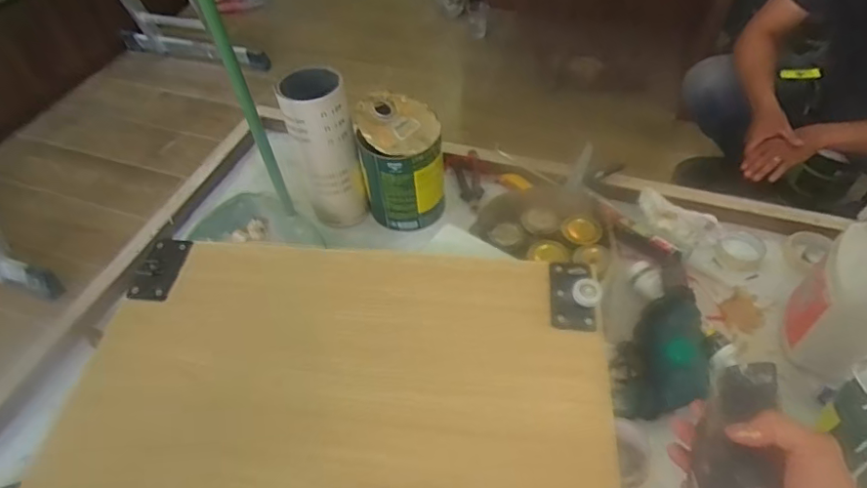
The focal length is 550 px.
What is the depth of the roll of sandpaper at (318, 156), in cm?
104.4
